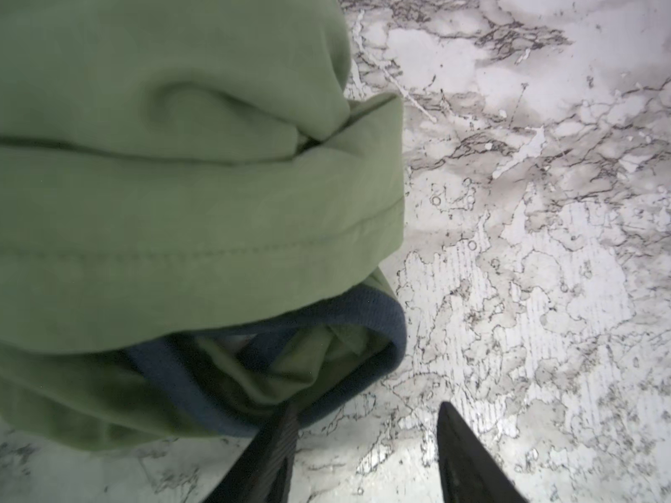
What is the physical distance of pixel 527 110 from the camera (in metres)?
0.165

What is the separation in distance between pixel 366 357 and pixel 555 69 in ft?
0.678

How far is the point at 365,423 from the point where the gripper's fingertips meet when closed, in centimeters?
4.8

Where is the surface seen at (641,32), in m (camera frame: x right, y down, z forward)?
(0.214, -0.144, 0.179)

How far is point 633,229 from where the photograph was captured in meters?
0.154

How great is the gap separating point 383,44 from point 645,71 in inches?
7.16

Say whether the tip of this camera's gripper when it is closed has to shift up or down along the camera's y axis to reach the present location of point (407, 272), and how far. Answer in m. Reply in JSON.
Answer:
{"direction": "up", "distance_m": 0.042}

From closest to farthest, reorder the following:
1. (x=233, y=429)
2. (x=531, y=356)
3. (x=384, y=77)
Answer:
(x=233, y=429), (x=531, y=356), (x=384, y=77)

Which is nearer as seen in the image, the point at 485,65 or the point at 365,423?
the point at 365,423

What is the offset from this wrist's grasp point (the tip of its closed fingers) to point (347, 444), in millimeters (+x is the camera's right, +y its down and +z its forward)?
(-3, 33, 39)

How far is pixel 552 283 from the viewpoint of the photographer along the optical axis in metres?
0.147

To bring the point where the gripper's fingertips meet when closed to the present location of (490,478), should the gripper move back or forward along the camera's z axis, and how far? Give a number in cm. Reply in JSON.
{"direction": "back", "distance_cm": 3.4}

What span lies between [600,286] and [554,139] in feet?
0.285

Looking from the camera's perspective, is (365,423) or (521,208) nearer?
(365,423)

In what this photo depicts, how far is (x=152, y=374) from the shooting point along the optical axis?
119mm

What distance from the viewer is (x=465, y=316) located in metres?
0.143

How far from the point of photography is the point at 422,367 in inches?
5.44

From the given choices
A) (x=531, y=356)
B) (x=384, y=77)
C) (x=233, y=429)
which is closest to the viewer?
(x=233, y=429)

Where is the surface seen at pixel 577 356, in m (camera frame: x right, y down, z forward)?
(0.133, 0.054, 0.140)

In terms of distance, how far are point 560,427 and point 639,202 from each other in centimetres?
13.8

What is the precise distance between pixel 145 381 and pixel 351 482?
9.9cm

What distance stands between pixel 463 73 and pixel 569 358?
0.548ft

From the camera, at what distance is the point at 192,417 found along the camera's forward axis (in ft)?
0.400

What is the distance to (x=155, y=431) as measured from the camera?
116 millimetres

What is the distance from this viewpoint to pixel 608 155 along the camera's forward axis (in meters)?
0.162

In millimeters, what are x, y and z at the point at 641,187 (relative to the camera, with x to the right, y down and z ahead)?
(193, -38, 158)

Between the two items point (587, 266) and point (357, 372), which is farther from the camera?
point (587, 266)
